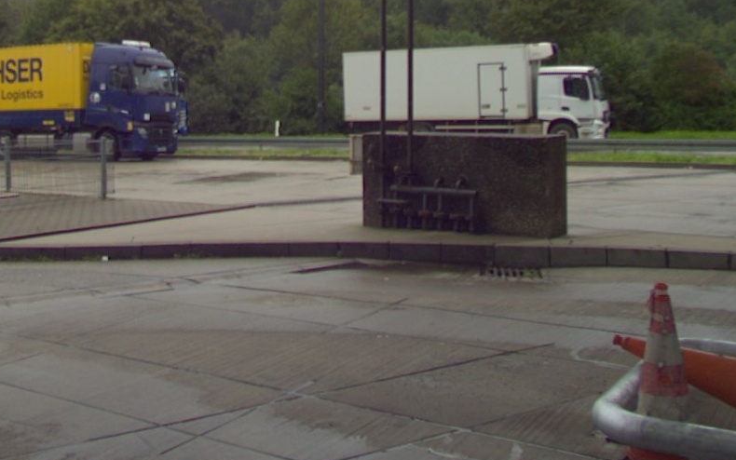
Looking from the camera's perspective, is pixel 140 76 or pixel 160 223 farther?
pixel 140 76

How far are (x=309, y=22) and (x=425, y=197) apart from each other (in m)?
37.9

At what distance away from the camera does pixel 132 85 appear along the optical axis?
96.7ft

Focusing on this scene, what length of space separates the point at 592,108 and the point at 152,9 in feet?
83.0

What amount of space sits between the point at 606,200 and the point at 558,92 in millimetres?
21046

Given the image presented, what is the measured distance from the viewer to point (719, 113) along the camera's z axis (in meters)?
43.8

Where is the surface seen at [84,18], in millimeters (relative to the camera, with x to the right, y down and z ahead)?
(-15749, -11395, 49591)

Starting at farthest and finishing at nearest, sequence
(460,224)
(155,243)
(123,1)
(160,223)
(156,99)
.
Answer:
(123,1)
(156,99)
(160,223)
(460,224)
(155,243)

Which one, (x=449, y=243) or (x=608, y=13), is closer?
(x=449, y=243)

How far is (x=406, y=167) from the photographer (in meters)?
10.8

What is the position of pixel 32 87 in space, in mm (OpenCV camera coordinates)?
(-11625, -4686, 30776)

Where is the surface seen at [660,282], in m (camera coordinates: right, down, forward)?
(2.40, 0.40, 8.62)

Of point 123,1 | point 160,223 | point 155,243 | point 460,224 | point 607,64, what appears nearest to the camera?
point 155,243

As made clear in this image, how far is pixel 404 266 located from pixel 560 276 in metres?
1.43

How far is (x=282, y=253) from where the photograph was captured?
968cm

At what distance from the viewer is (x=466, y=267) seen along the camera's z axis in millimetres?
9674

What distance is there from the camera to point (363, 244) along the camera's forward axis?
32.1ft

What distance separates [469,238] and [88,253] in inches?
155

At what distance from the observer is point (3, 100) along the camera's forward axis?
103 feet

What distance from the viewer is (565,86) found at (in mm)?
36744

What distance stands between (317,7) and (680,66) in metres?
17.0

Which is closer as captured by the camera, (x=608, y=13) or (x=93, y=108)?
(x=93, y=108)

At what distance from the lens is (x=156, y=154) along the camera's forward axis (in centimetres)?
2989
